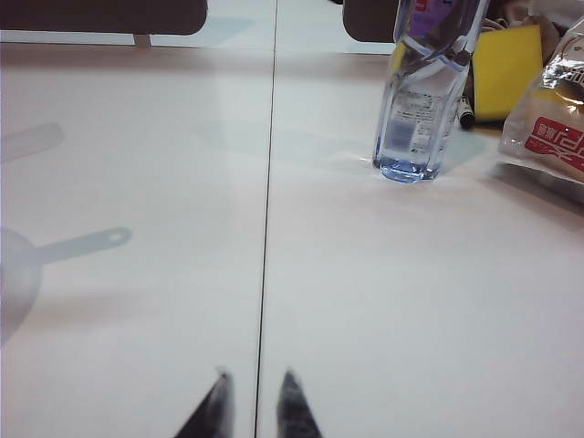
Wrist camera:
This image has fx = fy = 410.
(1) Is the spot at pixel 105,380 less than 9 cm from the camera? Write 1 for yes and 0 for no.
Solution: 0
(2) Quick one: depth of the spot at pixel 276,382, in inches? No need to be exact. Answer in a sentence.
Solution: The spot at pixel 276,382 sits 9 in from the camera.
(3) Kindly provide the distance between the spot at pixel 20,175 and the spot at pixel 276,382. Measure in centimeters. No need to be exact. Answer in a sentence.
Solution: Taking depth into account, the spot at pixel 20,175 and the spot at pixel 276,382 are 29 cm apart.
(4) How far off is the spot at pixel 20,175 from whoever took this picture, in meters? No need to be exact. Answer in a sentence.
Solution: The camera is separated from the spot at pixel 20,175 by 0.35 m.
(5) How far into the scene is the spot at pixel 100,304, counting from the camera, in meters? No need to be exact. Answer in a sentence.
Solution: From where the picture was taken, the spot at pixel 100,304 is about 0.25 m away.
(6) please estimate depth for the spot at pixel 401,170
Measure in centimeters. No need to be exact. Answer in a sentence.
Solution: The spot at pixel 401,170 appears at a camera distance of 37 cm.
